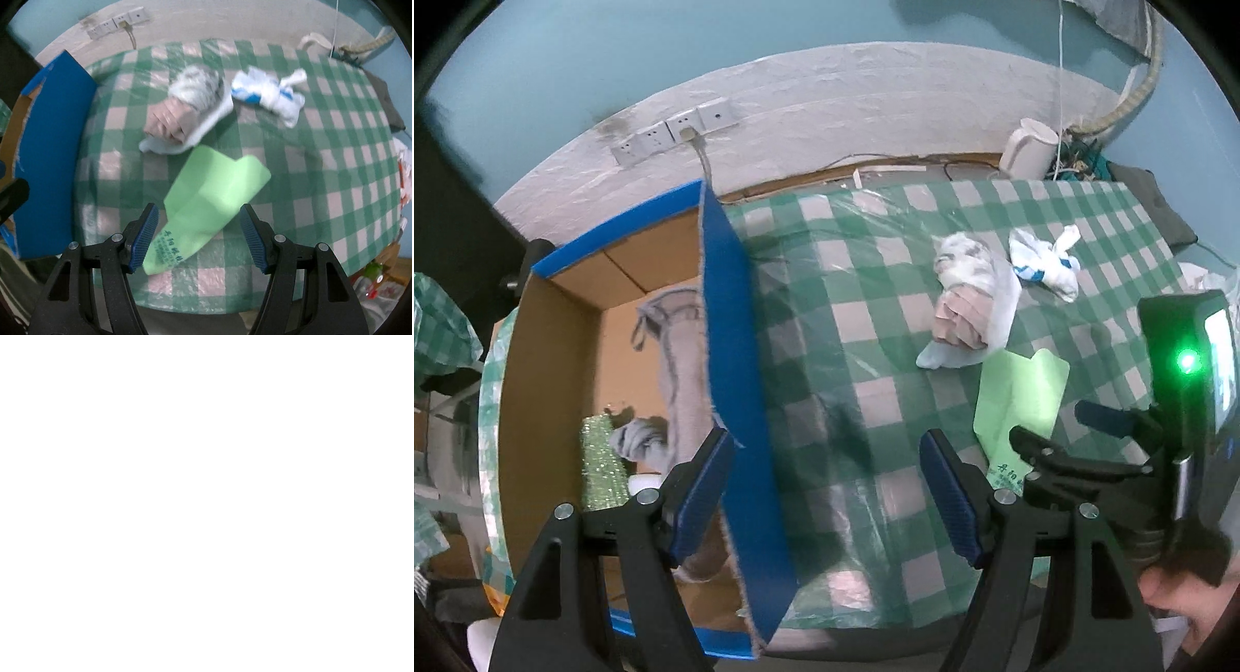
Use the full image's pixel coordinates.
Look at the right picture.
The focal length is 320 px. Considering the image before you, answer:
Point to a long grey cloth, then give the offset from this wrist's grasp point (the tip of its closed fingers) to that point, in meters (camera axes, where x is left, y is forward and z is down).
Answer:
[682,357], offset (0.087, 0.051, -0.029)

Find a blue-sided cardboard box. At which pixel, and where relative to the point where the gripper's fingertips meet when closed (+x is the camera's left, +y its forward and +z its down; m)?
(729, 362), offset (0.055, 0.048, -0.027)

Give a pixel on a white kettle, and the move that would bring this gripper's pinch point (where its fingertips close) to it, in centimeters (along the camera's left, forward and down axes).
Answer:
(1029, 148), offset (-53.7, 44.4, -56.1)

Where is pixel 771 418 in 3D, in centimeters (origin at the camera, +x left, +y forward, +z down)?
(4.2, 24.5, 5.5)

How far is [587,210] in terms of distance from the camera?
2.298 ft

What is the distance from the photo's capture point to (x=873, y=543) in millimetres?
193

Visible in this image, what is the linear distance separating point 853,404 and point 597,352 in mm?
288

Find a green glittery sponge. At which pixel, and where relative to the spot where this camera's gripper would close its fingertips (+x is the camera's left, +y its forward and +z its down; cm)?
(603, 466), offset (20.2, 9.2, 7.2)

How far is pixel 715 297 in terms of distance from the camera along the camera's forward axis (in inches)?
6.92

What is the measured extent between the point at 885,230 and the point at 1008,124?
86.3 cm

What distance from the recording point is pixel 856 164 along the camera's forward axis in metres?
0.82

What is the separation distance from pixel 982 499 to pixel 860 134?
901 millimetres

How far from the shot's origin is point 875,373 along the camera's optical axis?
0.24m

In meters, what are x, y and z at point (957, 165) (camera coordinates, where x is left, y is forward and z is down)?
(-0.426, 0.828, -0.587)

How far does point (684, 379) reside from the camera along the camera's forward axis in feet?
0.56

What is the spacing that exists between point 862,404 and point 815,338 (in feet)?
0.21

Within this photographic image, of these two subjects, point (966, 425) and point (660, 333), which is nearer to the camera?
point (660, 333)

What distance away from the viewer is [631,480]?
221mm

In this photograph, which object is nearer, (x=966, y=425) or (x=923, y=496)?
(x=923, y=496)

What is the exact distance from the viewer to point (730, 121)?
61.2 cm

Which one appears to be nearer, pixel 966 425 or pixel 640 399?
pixel 966 425
